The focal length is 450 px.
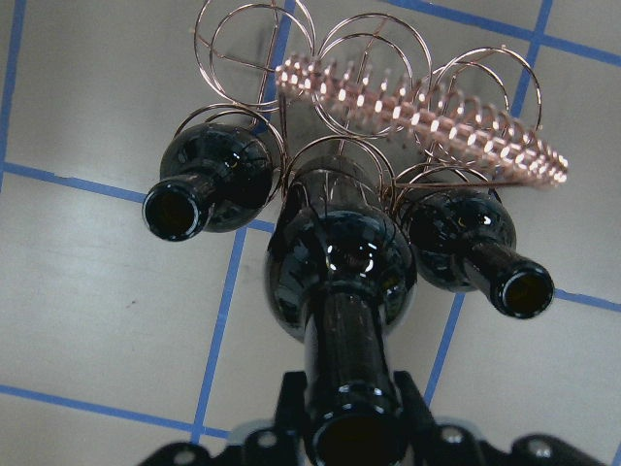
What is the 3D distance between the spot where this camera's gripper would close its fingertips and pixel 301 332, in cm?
4.1

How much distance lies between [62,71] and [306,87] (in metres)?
0.390

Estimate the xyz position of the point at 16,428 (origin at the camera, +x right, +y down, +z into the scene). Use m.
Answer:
(-0.323, 0.213, 0.487)

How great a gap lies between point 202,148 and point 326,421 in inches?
7.74

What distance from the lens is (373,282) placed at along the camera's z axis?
0.598ft

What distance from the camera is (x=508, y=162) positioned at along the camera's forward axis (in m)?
0.129

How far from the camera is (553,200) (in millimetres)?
454

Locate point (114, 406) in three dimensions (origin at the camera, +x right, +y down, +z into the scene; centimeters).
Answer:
(-21.2, 18.6, 48.4)

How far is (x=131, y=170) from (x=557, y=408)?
0.519 m

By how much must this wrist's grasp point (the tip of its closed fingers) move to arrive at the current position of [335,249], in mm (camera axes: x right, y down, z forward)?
(-2, -51, 26)

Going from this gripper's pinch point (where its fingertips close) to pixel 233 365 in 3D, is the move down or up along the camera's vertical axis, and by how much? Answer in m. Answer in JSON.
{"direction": "down", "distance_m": 0.083}

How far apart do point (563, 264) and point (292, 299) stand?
0.386 meters

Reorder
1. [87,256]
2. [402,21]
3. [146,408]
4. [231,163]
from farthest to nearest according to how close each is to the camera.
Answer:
[146,408], [87,256], [402,21], [231,163]

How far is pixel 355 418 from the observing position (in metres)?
0.118

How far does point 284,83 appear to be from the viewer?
0.131 meters

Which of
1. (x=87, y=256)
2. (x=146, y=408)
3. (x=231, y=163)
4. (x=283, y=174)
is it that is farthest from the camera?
(x=146, y=408)

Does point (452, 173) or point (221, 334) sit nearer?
point (452, 173)

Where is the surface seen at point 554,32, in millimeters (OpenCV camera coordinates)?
(229, -190, 425)

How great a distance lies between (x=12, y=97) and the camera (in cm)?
42.5

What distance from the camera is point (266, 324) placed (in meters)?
0.471

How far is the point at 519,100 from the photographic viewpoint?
43.4 centimetres

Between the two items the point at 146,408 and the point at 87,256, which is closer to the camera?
the point at 87,256

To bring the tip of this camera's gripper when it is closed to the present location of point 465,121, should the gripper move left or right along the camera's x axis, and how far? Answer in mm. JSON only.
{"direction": "right", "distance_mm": 30}

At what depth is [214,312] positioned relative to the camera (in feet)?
1.535

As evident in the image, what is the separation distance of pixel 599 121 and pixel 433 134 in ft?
1.336

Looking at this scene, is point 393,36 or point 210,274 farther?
point 210,274

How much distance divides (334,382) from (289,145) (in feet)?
1.102
